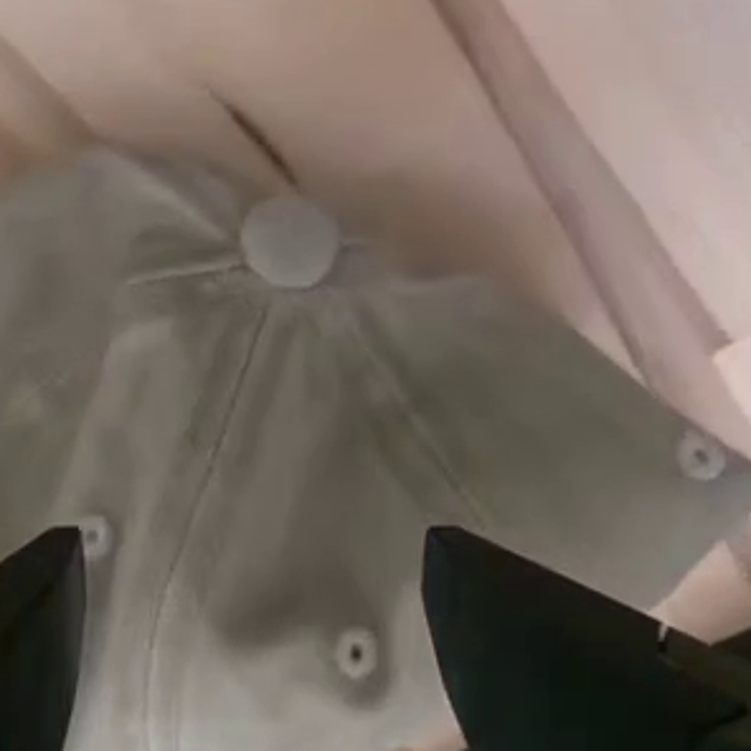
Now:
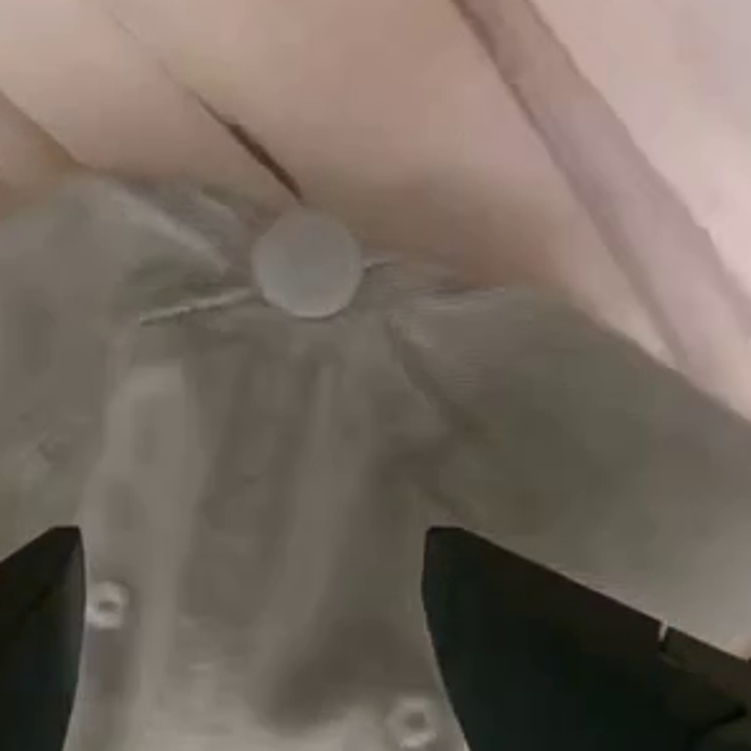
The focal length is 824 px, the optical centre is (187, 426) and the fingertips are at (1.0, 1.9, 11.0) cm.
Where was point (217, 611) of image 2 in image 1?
[188, 542]
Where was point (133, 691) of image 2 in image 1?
[110, 610]
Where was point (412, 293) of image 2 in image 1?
[382, 274]
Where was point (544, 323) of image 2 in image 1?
[499, 310]
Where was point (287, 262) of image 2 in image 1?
[273, 238]
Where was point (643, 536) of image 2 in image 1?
[568, 502]
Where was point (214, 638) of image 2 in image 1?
[183, 564]
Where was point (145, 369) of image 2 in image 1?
[140, 324]
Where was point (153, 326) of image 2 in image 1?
[150, 286]
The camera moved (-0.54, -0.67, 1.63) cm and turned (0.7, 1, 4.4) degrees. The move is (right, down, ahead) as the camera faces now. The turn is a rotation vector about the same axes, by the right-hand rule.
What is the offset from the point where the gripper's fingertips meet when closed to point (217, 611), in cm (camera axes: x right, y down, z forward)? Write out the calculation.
Match in image 1: (188, 542)
Lens distortion: small
With the camera's turn undone = (188, 542) rotated by (-0.7, -1, -4.4) degrees = (183, 552)
Parallax in y = 552 - 611 = -59 px
Pixels from centre = 552 - 426 = 126 px
Depth = (focal length * move down - pixels from centre * move ahead) / parallax = (824 * (-0.67) - 126 * 1.63) / (-59) = (-552.08 - 205.38) / (-59) = -757.46 / (-59) = 12.8 cm
Right of the camera = (x - centre x) * depth / focal length = (217 - 187) * 12.8 / 824 = 0.5 cm
Down from the camera = (y - centre y) * depth / focal length = (611 - 426) * 12.8 / 824 = 2.9 cm
From the fingertips = (right, down, depth) - fingertips = (0.5, 2.9, 12.8) - (1.0, 1.9, 11.0) = (-0.5, 1.0, 1.8) cm
Between the fingers? maybe
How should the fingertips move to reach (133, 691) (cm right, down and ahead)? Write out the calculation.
Match in image 1: (110, 610)
Lens distortion: small
With the camera's turn undone = (110, 610) rotated by (-0.7, -1, -4.4) degrees = (110, 627)
Parallax in y = 627 - 691 = -64 px
Pixels from centre = 627 - 426 = 201 px
Depth = (focal length * move down - pixels from centre * move ahead) / parallax = (824 * (-0.67) - 201 * 1.63) / (-64) = (-552.08 - 327.63) / (-64) = -879.71 / (-64) = 13.7 cm
Right of the camera = (x - centre x) * depth / focal length = (133 - 187) * 13.7 / 824 = -0.9 cm
Down from the camera = (y - centre y) * depth / focal length = (691 - 426) * 13.7 / 824 = 4.4 cm
From the fingertips = (right, down, depth) - fingertips = (-0.9, 4.4, 13.7) - (1.0, 1.9, 11.0) = (-1.9, 2.5, 2.7) cm
Between the fingers? no
